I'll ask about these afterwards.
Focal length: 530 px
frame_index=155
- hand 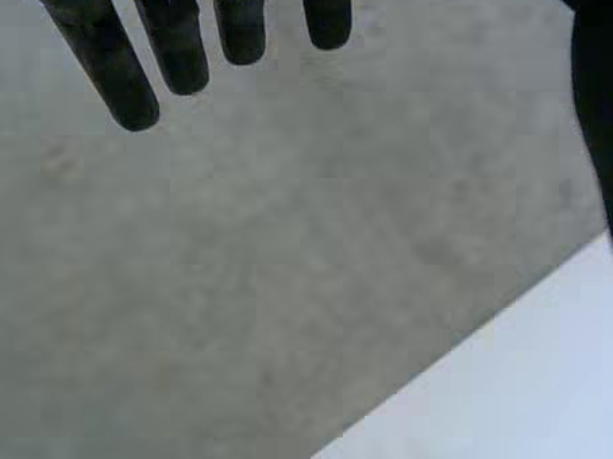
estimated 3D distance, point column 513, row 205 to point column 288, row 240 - 27 cm
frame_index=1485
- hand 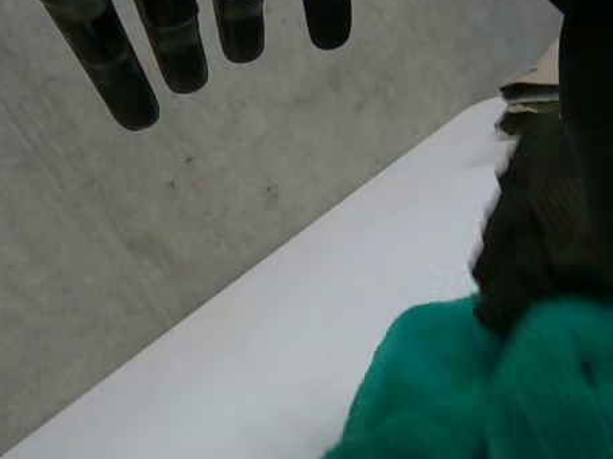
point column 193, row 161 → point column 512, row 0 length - 71 cm
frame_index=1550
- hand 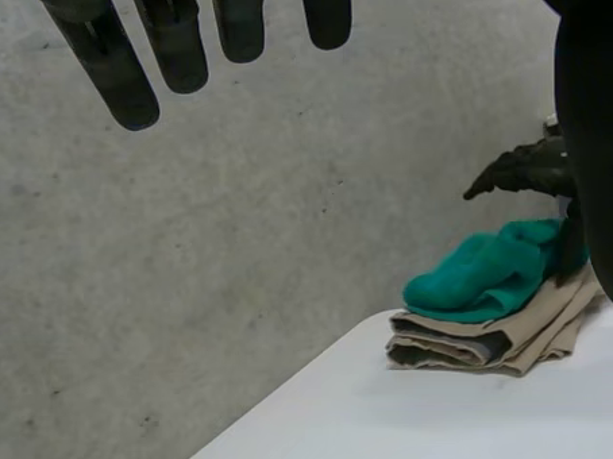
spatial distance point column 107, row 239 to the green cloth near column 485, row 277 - 48 cm
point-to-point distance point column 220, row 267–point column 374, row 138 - 46 cm
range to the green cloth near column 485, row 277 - 56 cm
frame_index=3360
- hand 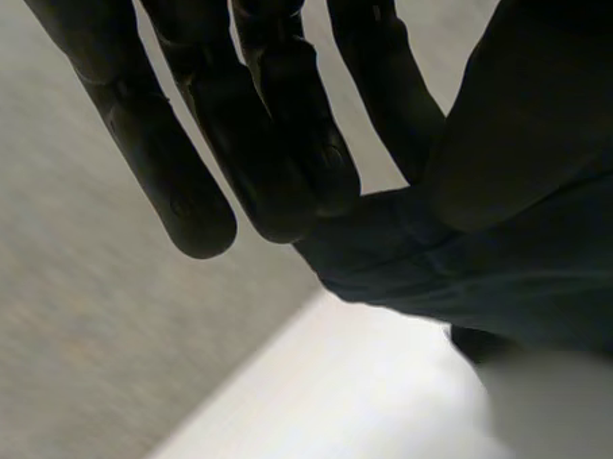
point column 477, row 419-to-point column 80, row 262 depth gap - 30 cm
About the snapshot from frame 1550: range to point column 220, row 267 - 80 cm
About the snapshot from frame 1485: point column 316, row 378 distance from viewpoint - 41 cm
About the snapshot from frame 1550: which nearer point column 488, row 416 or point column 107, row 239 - Point column 488, row 416
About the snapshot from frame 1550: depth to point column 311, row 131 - 97 cm
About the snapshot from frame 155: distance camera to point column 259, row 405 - 58 cm
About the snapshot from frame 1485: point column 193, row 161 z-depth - 70 cm
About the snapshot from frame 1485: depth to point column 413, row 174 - 75 cm
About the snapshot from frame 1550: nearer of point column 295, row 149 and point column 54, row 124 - Point column 54, row 124
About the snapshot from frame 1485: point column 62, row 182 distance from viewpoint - 62 cm
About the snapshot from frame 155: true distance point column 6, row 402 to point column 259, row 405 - 25 cm
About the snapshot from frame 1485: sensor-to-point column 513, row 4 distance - 100 cm
